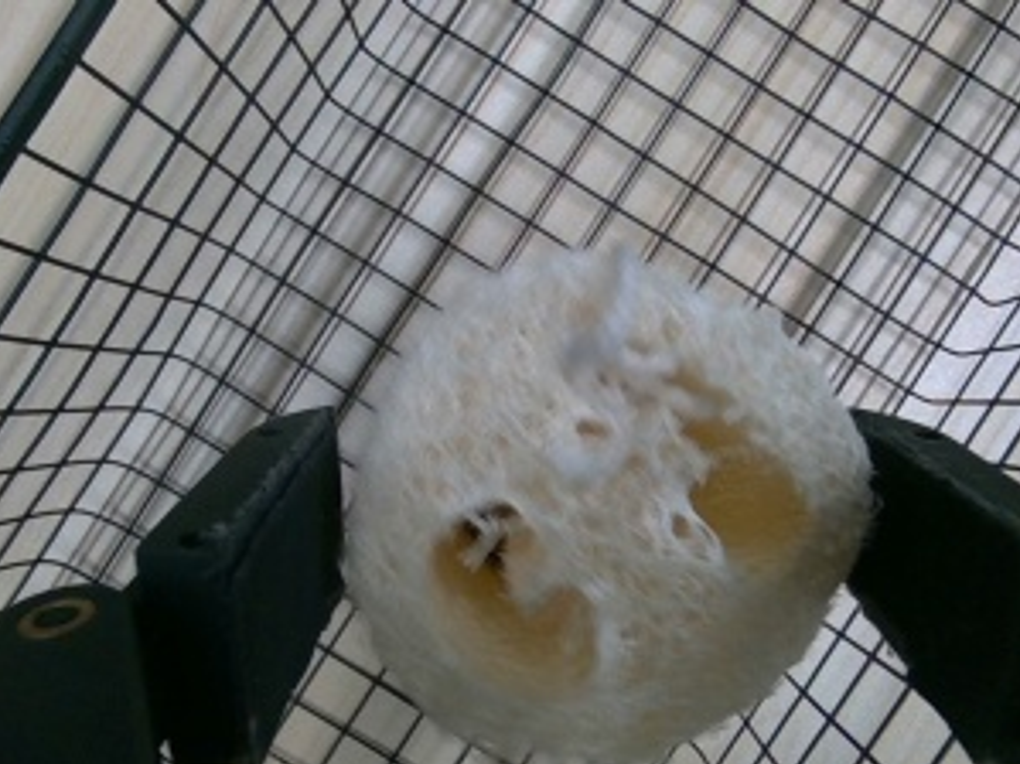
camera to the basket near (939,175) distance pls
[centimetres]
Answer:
16
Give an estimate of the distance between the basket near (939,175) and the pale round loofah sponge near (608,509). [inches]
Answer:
5
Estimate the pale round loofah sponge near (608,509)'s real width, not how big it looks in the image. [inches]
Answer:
2
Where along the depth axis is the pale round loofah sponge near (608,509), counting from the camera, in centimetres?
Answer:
7
